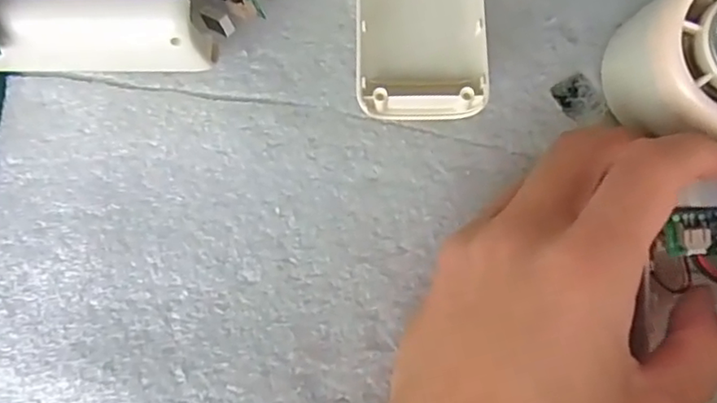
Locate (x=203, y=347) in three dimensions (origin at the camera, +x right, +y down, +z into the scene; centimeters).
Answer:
(-5.3, 4.9, 22.0)

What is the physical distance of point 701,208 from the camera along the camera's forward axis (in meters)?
0.200

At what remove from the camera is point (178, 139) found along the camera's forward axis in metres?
0.227

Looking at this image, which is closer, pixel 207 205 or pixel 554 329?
pixel 554 329

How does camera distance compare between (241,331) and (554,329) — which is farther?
(241,331)

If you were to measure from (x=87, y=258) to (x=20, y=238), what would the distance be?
0.081ft

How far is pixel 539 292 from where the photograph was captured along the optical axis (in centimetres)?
16.6

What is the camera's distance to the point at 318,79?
0.233 meters

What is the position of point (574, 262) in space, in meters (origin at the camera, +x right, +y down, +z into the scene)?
(0.057, 0.016, 0.163)

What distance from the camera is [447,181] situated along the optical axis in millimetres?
229

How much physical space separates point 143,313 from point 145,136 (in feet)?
0.204

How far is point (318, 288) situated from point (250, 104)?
0.233ft

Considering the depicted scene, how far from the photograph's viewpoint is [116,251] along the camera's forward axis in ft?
0.729

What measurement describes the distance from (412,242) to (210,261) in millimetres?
72

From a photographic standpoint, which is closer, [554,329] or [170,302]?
[554,329]

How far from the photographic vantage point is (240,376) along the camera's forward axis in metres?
0.218

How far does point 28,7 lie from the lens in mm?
190

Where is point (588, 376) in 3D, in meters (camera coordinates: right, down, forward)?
(0.058, 0.044, 0.160)

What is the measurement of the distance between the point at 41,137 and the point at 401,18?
0.448 feet

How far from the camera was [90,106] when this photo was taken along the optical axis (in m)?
0.228

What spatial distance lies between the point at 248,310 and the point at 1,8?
4.89 inches
